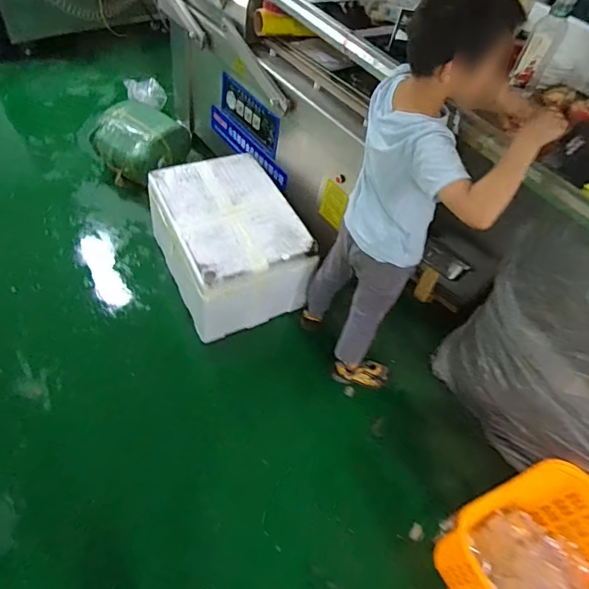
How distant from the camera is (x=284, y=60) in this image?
1474 millimetres

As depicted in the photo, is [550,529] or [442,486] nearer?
[550,529]

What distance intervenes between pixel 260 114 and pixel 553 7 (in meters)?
1.025

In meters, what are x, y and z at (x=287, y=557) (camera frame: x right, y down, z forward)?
(-0.026, 0.741, 1.370)

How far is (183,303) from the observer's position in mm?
1732

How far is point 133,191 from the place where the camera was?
2.068 meters

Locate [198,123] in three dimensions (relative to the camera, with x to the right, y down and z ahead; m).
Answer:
(-0.517, -0.922, 2.300)

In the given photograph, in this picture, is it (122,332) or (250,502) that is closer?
(250,502)

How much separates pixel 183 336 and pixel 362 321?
693mm

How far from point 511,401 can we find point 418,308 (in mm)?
480

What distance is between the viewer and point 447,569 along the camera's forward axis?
1.298 metres

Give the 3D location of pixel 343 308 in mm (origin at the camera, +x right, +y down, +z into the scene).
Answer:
(168, 46, 1627)

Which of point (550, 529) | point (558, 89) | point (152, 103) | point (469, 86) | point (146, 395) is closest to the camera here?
point (469, 86)

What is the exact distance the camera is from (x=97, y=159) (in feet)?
6.657

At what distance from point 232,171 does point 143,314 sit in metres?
0.670

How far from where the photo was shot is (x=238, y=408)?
5.632 feet

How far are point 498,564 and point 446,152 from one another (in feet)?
3.746

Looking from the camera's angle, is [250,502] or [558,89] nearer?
[558,89]

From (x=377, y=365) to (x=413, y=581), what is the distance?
614mm

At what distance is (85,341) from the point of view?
5.270 ft

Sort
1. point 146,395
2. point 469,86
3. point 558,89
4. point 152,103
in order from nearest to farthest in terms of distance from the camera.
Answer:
point 469,86 < point 558,89 < point 146,395 < point 152,103

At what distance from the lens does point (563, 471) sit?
1.352m

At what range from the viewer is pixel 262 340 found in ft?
5.772
